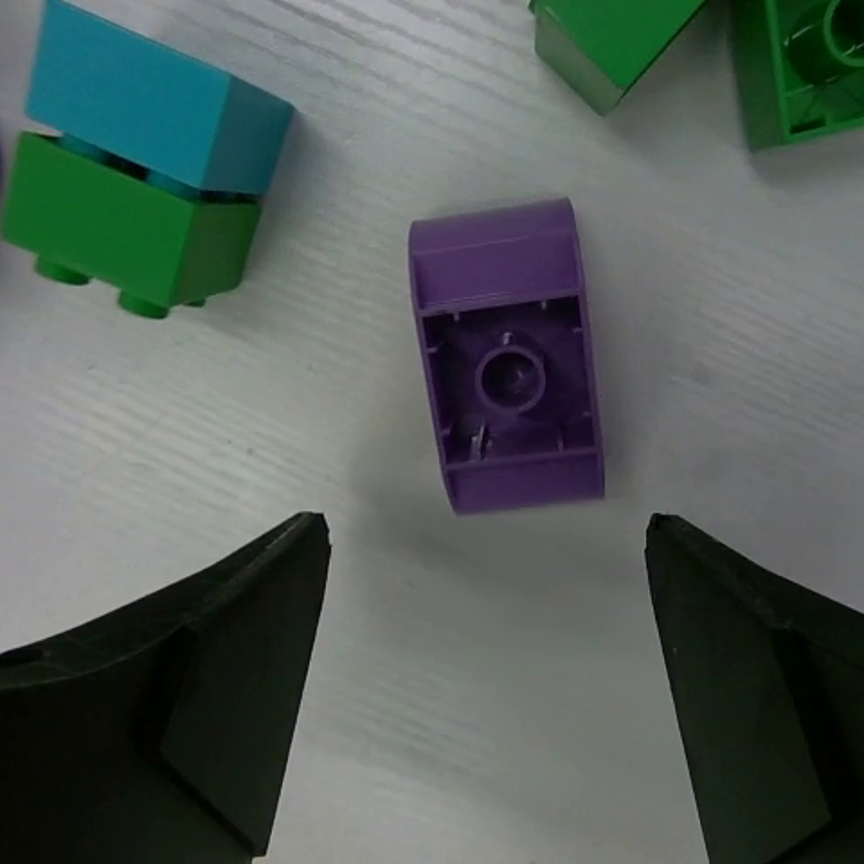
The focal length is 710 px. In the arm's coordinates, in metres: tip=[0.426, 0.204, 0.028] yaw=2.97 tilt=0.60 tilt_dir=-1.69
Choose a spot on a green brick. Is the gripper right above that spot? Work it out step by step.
Green brick: pixel (827, 67)
Going straight down, the gripper lands at: (487, 504)
Offset right in the image ≈ 0.060 m
Offset up in the image ≈ 0.087 m
Image right, in the arm's axes = (cos(yaw), sin(yaw)) = (cos(2.97), sin(2.97)) = (-0.985, 0.171)
Image up, in the arm's axes = (-sin(yaw), cos(yaw)) = (-0.171, -0.985)
Move = offset right · image right + offset up · image up = 0.060 · (-0.985, 0.171) + 0.087 · (-0.171, -0.985) = (-0.074, -0.075) m
Goal = tip + move = (0.426, 0.204) + (-0.074, -0.075) = (0.352, 0.129) m
Distance to move = √((-0.074)² + (-0.075)²) = 0.105 m
Lined up (within 0.02 m)? 0.105 ≥ 0.02, so no
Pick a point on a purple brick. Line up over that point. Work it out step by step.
Purple brick: pixel (495, 278)
Going straight down, the gripper lands at: (487, 504)
Offset right in the image ≈ 0.003 m
Offset up in the image ≈ 0.052 m
Image right, in the arm's axes = (cos(yaw), sin(yaw)) = (cos(2.97), sin(2.97)) = (-0.985, 0.171)
Image up, in the arm's axes = (-sin(yaw), cos(yaw)) = (-0.171, -0.985)
Move = offset right · image right + offset up · image up = 0.003 · (-0.985, 0.171) + 0.052 · (-0.171, -0.985) = (-0.012, -0.051) m
Goal = tip + move = (0.426, 0.204) + (-0.012, -0.051) = (0.414, 0.153) m
Distance to move = √((-0.012)² + (-0.051)²) = 0.052 m
Lined up to begin with (within 0.02 m)? 0.052 ≥ 0.02, so no
